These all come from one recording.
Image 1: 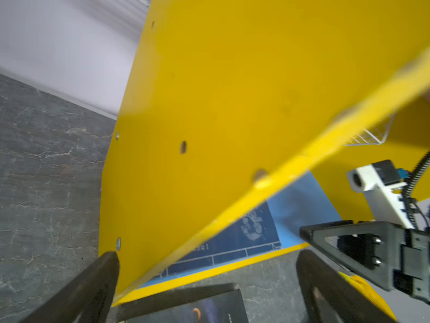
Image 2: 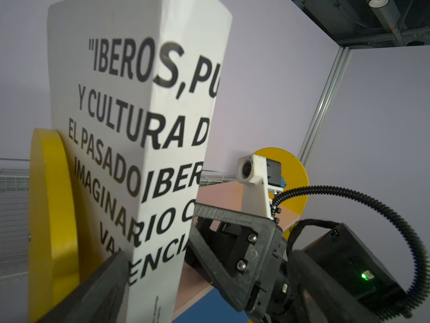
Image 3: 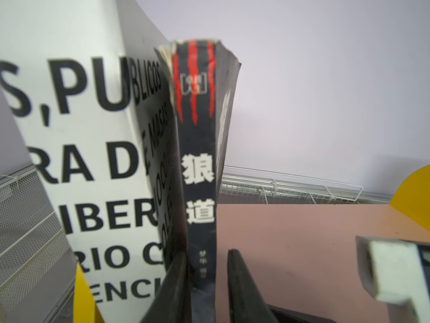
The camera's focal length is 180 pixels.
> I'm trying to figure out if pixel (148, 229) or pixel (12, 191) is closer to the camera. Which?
pixel (148, 229)
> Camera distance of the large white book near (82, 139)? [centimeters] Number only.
5.7
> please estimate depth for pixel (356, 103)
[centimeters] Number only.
38.8
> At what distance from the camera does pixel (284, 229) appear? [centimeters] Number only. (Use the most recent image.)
29.7
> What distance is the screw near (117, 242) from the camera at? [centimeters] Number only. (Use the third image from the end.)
16.1
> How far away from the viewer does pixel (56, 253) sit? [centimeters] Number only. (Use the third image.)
32.5
